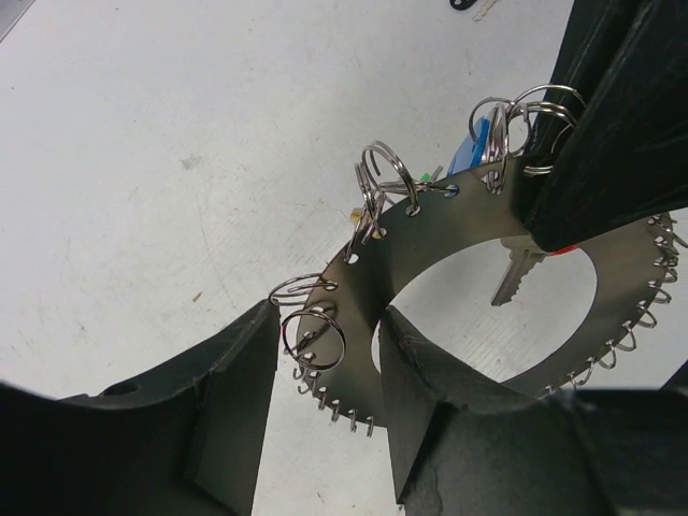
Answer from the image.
Find the depth of point [70, 375]. [cm] Round it. Leave out the unit.
41
What's the camera's distance to point [92, 472] (cm)? Round it. Leave out the unit.
5
Quick one: depth of point [585, 228] (cm)? Round it. Leave out the unit.
11
How far would I have to move to get from point [585, 228] to point [70, 375] in a straight line (cm)? Round it. Leave out the unit.
46
Estimate how far point [248, 344] lies from point [59, 27] in the physical scene. [cm] Round it. Leave out the unit.
51
How much distance separates the camera from point [401, 281] (cm)? Round it. Leave out the unit.
13
Camera distance of point [248, 344] (cm)? Round it. Leave out the unit.
10
